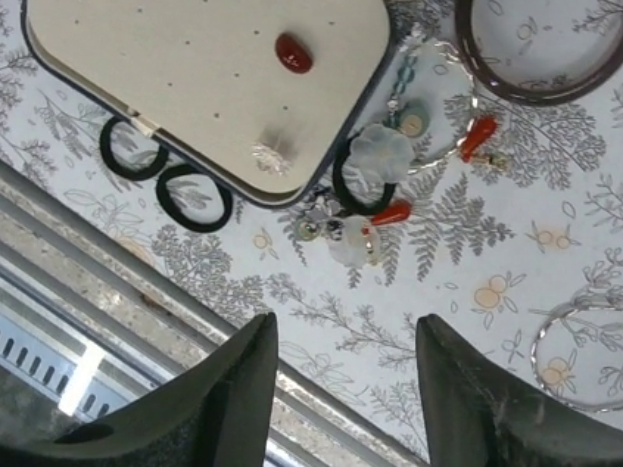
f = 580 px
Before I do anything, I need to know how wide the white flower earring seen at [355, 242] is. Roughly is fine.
1 inch or so.
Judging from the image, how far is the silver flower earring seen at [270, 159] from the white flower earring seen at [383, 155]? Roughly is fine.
It's about 2 inches.
